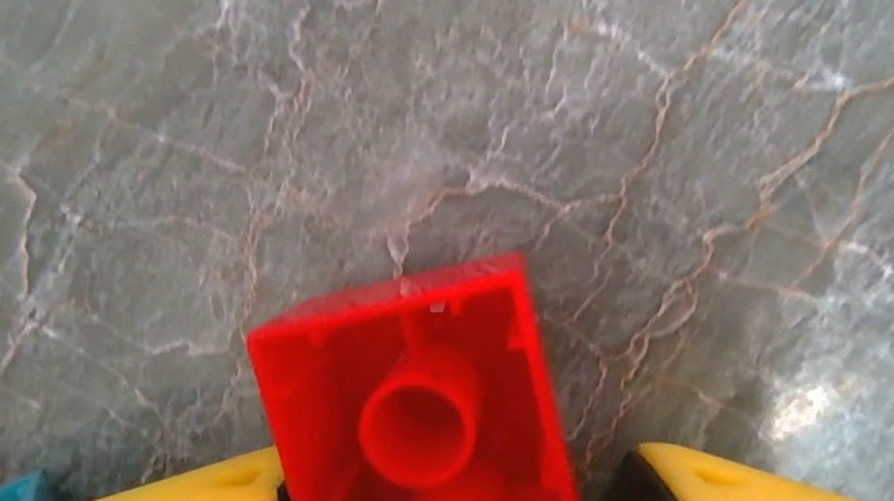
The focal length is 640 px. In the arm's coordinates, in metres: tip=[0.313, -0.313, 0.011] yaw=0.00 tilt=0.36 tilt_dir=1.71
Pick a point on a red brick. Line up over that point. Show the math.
Red brick: at (419, 440)
Going straight down, the gripper lands at: (475, 474)
Offset right in the picture ~ -0.006 m
Offset up in the picture ~ 0.012 m
Picture right, in the arm's axes = (cos(yaw), sin(yaw)) = (cos(0.00), sin(0.00)) = (1.000, 0.000)
Picture up, in the arm's axes = (-sin(yaw), cos(yaw)) = (0.000, 1.000)
Move = offset right * picture right + offset up * picture up = -0.006 * (1.000, 0.000) + 0.012 * (0.000, 1.000) = (-0.006, 0.012) m
New position = tip + move = (0.313, -0.313) + (-0.006, 0.012) = (0.307, -0.301) m
Distance to move = sqrt((-0.006)**2 + 0.012**2) = 0.013 m
Already lined up (within 0.02 m)? 0.013 < 0.02, so yes
